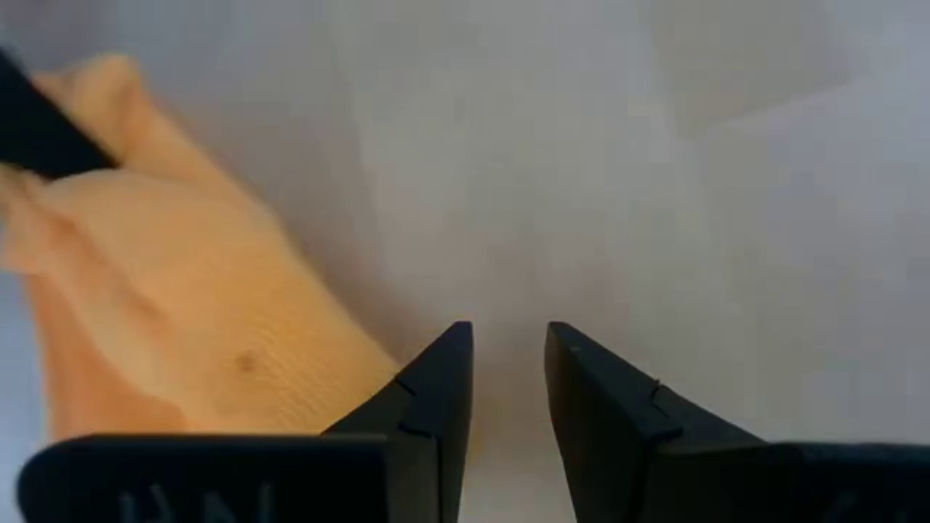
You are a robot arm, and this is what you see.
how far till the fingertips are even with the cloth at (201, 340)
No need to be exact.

1 cm

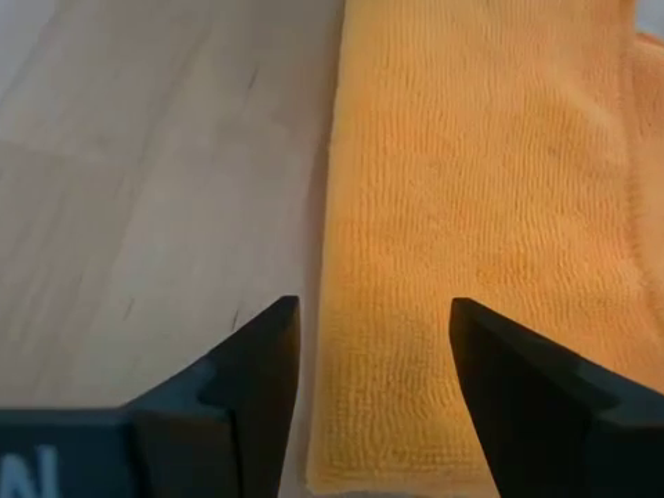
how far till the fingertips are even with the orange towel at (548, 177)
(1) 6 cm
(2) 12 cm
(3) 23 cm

(1) 6 cm

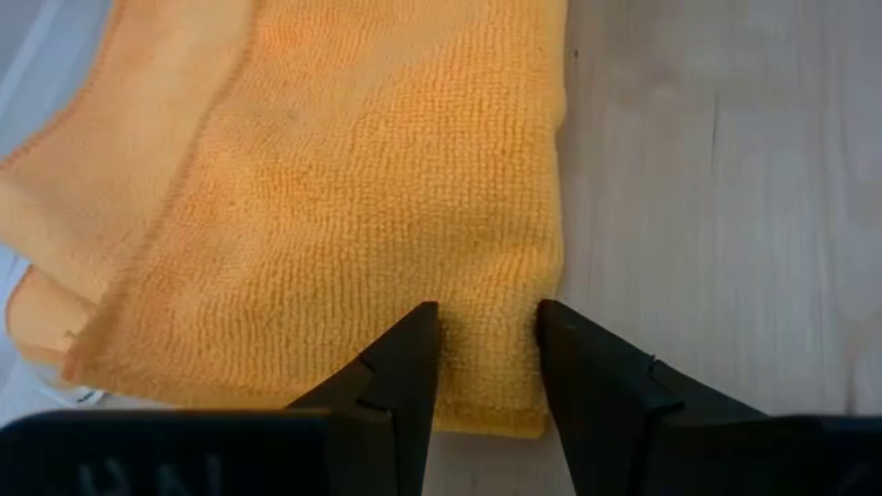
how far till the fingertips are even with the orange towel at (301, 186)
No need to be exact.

2 cm

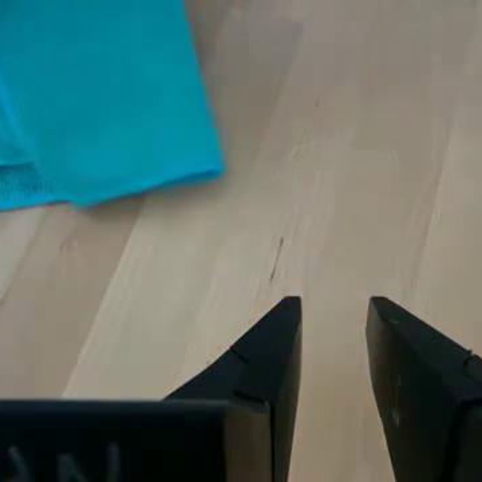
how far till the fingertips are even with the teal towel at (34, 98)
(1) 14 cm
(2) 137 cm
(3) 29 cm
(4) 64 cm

(1) 14 cm

